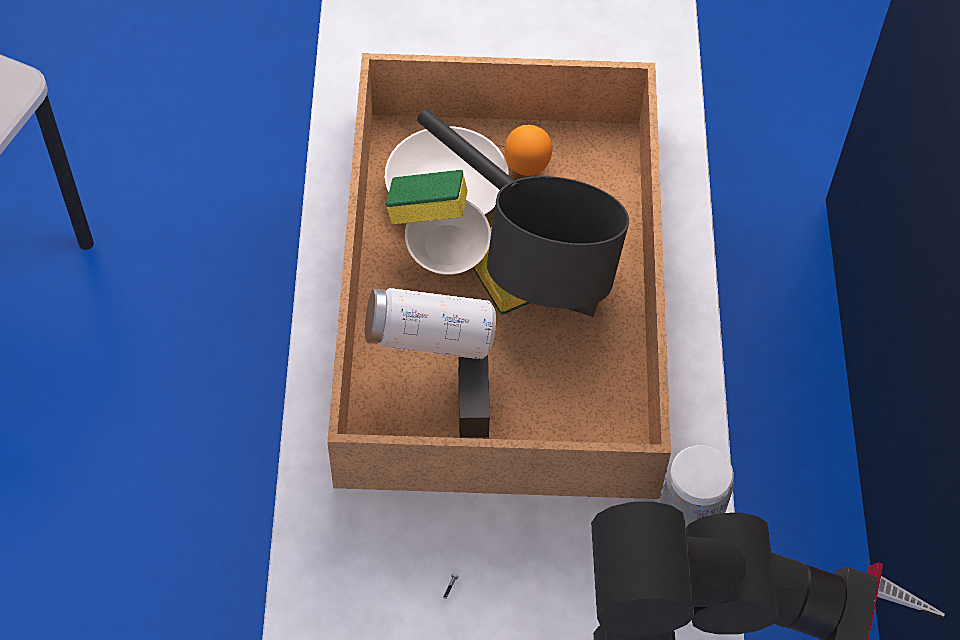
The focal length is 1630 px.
Operator: What's the camera depth reading for the bowl @ x=450, y=241?
(a) 2.15 meters (b) 4.33 meters
Robot: (a) 2.15 meters
Operator: What's the range from the camera to the point at x=246, y=554?
(a) 1.55 meters (b) 0.50 meters (c) 2.72 meters (d) 0.88 meters
Robot: (c) 2.72 meters
Operator: i need the depth for the jar @ x=430, y=323
(a) 8.82 meters (b) 4.16 meters (c) 1.96 meters (d) 18.70 meters
Robot: (c) 1.96 meters
Operator: Of the sponge @ x=427, y=197 and the point at x=284, y=339, which has the smaller depth?
(a) the point at x=284, y=339 (b) the sponge @ x=427, y=197
Robot: (b) the sponge @ x=427, y=197
Operator: What distance is the point at x=629, y=202 from the camera at?
(a) 3.82 meters (b) 6.55 meters (c) 2.23 meters
Robot: (c) 2.23 meters
